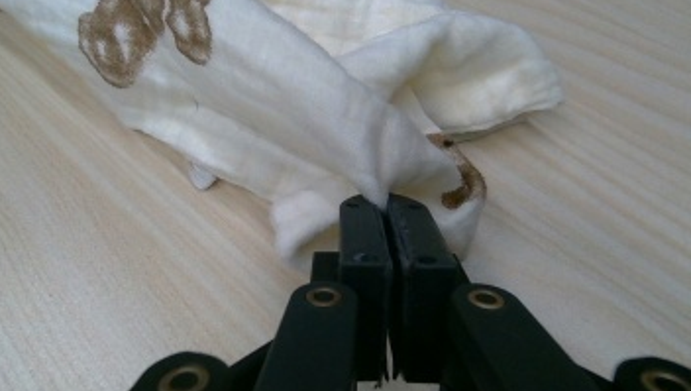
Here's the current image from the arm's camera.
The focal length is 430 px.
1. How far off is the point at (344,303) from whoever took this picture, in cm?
6.8
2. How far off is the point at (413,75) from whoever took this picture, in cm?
12.1
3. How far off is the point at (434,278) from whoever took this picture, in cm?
7.2
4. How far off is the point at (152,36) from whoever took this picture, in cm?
11.8
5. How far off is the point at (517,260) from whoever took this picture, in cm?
12.9
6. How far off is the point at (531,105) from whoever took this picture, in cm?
13.2
